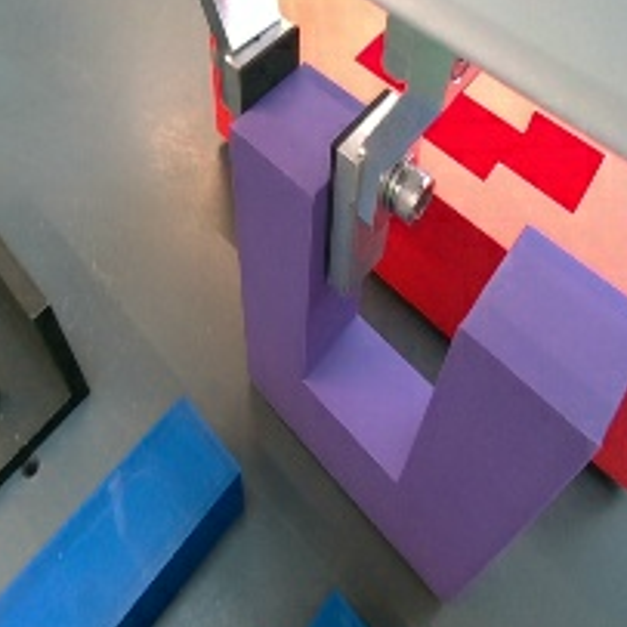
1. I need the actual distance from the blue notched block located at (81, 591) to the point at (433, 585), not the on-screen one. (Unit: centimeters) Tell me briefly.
Close to 11.7 centimetres.
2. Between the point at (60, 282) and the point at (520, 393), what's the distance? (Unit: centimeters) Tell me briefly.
Straight line: 19.9 centimetres.
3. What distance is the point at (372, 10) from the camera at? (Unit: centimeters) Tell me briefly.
Looks like 23.7 centimetres.
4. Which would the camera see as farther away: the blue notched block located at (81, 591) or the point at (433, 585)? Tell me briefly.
The point at (433, 585) is deeper.
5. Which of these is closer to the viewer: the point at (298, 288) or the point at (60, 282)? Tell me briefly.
That would be the point at (298, 288).
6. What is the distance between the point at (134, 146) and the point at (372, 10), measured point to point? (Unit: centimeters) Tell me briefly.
Straight line: 13.6 centimetres.
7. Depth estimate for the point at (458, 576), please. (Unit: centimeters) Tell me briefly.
It's 16.3 centimetres away.
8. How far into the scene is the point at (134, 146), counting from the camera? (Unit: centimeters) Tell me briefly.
I'd say 26.0 centimetres.
